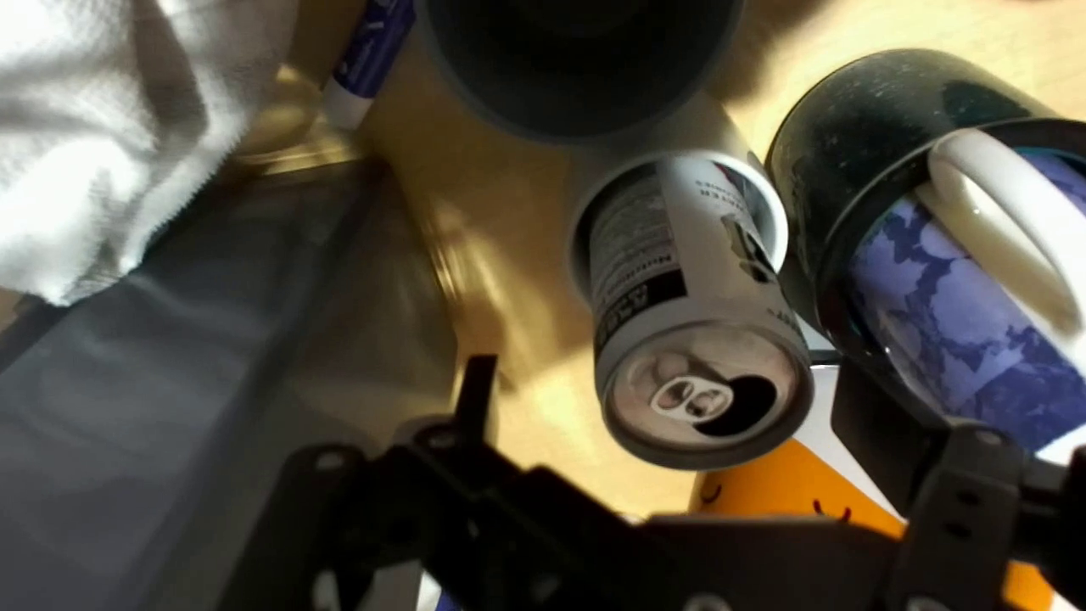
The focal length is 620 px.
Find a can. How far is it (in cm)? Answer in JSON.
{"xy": [702, 359], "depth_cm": 17.4}
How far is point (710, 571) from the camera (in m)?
0.080
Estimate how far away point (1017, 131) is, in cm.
19.7
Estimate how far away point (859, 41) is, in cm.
25.3
